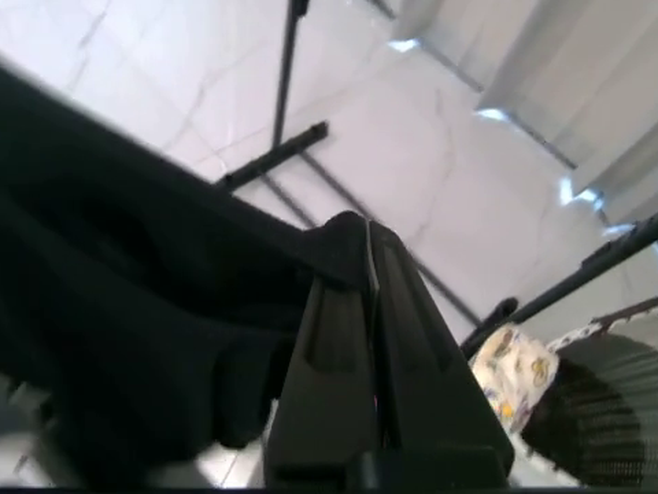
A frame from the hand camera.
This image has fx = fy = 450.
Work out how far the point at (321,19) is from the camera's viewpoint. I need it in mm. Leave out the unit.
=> 1595
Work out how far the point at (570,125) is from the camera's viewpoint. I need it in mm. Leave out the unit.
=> 1404
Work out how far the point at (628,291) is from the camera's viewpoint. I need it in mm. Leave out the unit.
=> 1283
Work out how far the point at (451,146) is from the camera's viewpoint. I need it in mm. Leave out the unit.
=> 1418
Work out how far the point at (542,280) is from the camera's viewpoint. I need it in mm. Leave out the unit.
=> 1240
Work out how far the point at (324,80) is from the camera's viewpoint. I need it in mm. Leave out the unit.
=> 1452
